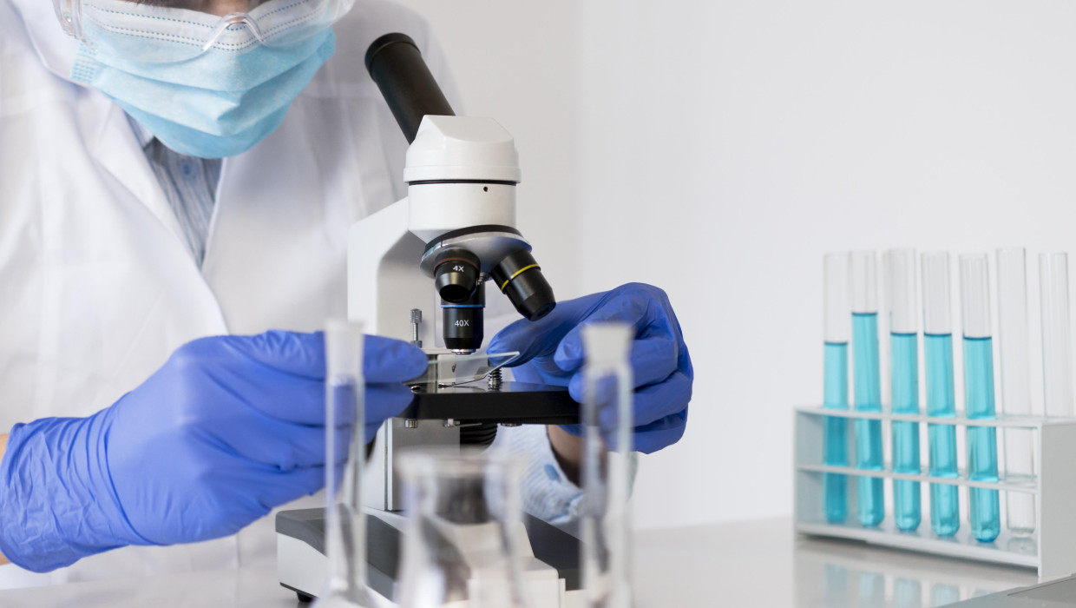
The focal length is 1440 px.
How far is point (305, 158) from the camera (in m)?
0.995
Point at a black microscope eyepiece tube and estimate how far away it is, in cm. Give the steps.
Position in the image: (404, 82)
Endpoints: (381, 36), (424, 115)
Span in pixels = √((424 − 381)² + (115 − 36)²) = 90 px
Physical span ≈ 4.7 cm
Distance = focal length × physical span / span in pixels = 1440 × 4.7 / 90 = 75.2 cm
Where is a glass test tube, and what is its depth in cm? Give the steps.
Position in the image: (980, 394)
Endpoints: (973, 254), (986, 540)
Span in pixels = √((986 − 973)² + (540 − 254)²) = 286 px
Physical span ≈ 16.3 cm
Distance = focal length × physical span / span in pixels = 1440 × 16.3 / 286 = 82.1 cm
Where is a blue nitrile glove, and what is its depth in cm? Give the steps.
Position in the image: (648, 356)
Endpoints: (516, 322), (689, 386)
Span in pixels = √((689 − 516)² + (386 − 322)²) = 184 px
Physical span ≈ 9.9 cm
Distance = focal length × physical span / span in pixels = 1440 × 9.9 / 184 = 77.5 cm
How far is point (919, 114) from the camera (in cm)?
103.7
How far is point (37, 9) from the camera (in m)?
0.904
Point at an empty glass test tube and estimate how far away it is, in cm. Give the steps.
Position in the image: (1014, 383)
Endpoints: (1010, 247), (1021, 534)
Span in pixels = √((1021 − 1010)² + (534 − 247)²) = 287 px
Physical span ≈ 16.5 cm
Distance = focal length × physical span / span in pixels = 1440 × 16.5 / 287 = 82.8 cm
